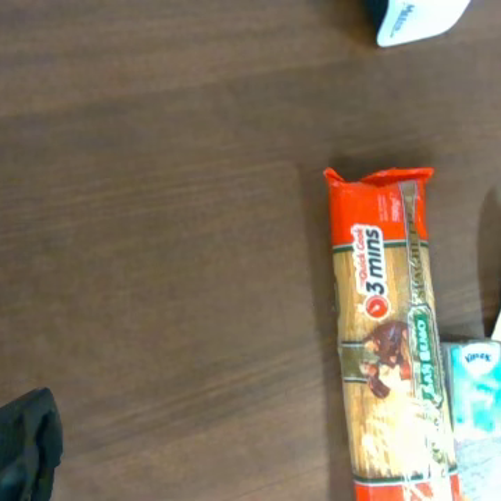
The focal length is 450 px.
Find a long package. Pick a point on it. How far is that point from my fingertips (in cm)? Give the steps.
Where the fingertips would meet: pixel (281, 411), depth ≈ 9.5 cm
Long package: pixel (390, 350), depth ≈ 35.2 cm
Forward = object depth - fingertip depth = 35.2 - 9.5 = 25.7 cm
Right of the fingertips ≈ 8.3 cm
Down from the fingertips ≈ 4.3 cm
Total distance = √(forward² + right² + down²) = √(25.7² + 8.3² + 4.3²) = 27.3 cm
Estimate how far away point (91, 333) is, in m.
0.348
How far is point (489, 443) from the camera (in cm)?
39.5
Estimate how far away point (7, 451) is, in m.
0.078
